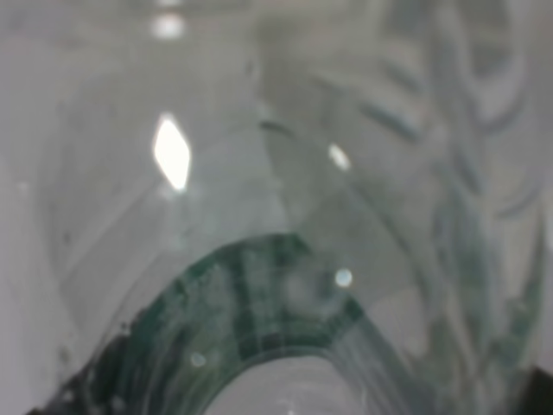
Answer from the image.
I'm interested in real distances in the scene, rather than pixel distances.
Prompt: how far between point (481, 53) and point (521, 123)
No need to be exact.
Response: 3 cm.

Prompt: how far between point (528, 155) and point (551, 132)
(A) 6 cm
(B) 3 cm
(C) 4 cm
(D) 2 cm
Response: (D)

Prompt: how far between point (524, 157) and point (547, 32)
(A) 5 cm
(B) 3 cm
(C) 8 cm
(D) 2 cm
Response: (A)

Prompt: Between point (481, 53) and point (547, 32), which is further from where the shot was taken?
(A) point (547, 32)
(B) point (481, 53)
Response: (B)

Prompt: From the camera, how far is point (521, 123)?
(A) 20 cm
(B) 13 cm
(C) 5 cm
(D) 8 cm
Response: (A)

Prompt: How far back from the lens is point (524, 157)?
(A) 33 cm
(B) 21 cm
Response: (B)

